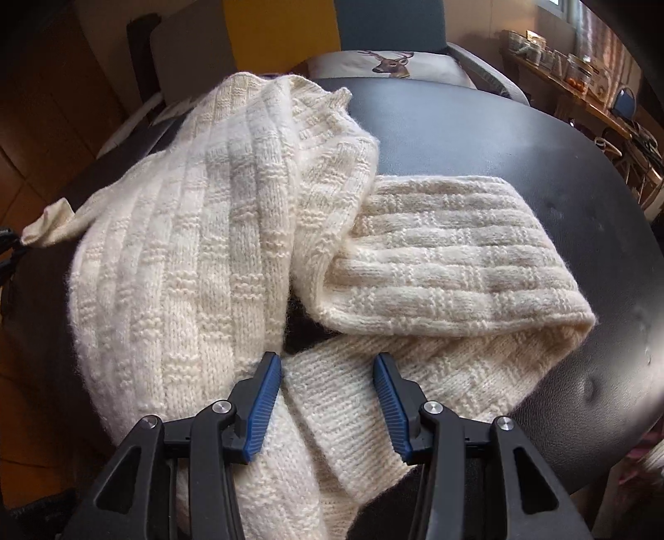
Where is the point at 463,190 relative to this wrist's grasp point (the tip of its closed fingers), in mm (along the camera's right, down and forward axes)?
(84, -99, 5)

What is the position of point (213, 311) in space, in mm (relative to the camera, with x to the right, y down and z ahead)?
(-52, 10, 109)

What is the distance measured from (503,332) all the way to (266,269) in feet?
0.396

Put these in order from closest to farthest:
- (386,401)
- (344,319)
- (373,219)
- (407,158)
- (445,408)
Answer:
(445,408) < (386,401) < (344,319) < (373,219) < (407,158)

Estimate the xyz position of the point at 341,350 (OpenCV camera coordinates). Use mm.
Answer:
(7, 30, 121)

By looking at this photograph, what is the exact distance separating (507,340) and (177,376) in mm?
159

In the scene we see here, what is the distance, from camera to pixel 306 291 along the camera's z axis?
123 millimetres

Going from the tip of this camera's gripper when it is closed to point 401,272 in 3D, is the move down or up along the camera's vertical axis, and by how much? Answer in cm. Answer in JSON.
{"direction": "up", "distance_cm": 4.5}

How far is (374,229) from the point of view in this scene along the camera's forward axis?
0.467ft

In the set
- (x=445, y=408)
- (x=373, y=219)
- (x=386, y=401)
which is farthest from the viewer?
(x=373, y=219)

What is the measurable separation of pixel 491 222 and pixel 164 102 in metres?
1.227

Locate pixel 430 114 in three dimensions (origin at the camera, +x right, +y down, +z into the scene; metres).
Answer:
(0.123, -0.207, 0.231)

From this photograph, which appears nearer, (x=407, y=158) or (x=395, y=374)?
(x=395, y=374)

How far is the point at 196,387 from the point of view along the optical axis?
94 millimetres

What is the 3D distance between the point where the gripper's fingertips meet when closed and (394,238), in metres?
0.075

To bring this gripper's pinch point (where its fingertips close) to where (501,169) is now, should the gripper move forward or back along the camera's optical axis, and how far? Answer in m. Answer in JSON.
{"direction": "forward", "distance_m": 0.058}

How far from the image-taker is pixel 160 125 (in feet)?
1.156

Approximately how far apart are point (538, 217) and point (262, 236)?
224 mm

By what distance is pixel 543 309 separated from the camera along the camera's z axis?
0.093m

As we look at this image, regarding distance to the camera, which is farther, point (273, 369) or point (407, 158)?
point (407, 158)

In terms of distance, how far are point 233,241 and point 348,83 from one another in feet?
1.128

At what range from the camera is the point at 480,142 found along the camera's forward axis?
20.6cm

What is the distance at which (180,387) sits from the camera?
0.298 ft

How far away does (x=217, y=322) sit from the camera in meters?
0.108

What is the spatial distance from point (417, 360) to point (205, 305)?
10.3 centimetres

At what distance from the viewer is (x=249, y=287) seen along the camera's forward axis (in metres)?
0.114

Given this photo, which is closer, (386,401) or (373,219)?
(386,401)
